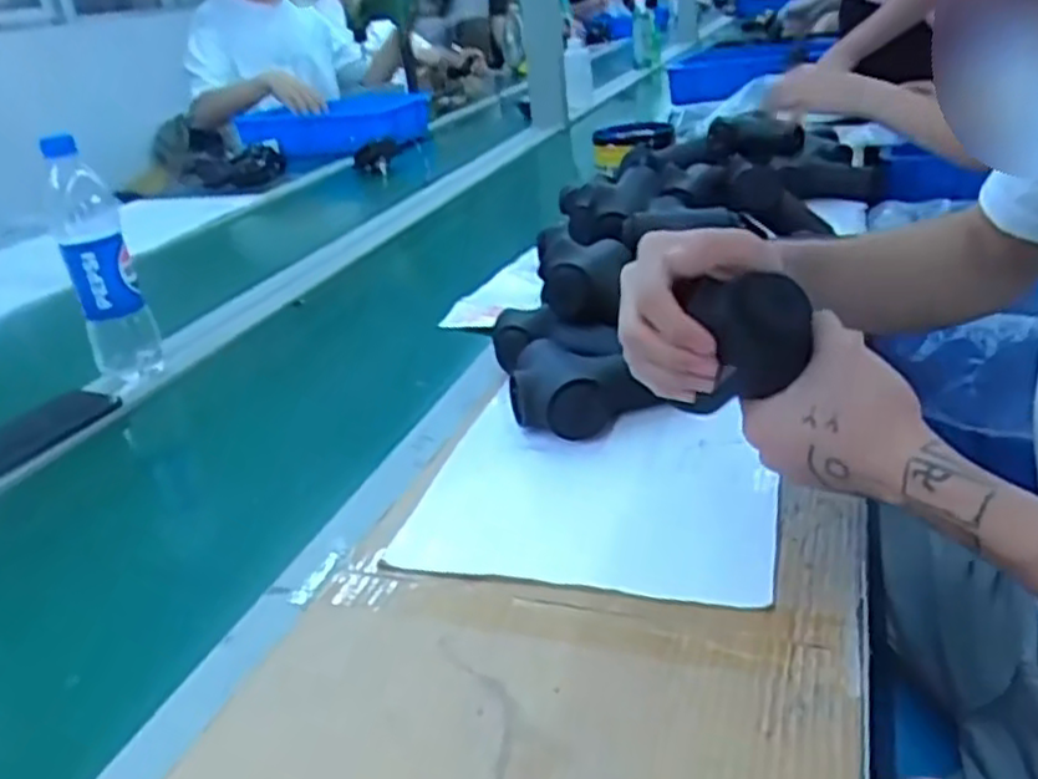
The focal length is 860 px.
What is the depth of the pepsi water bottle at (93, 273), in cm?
81.7
